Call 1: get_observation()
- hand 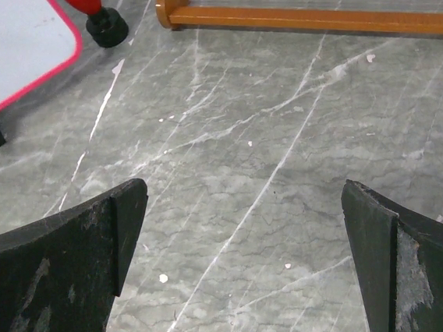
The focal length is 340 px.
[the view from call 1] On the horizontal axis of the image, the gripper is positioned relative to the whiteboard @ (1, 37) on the right.
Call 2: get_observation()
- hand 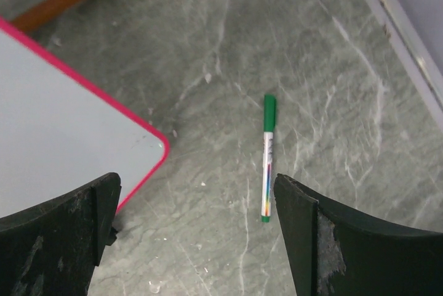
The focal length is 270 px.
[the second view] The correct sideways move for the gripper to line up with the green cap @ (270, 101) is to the right.
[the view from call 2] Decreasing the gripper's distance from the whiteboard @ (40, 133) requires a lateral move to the left.
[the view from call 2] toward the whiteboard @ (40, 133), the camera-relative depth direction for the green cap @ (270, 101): closer
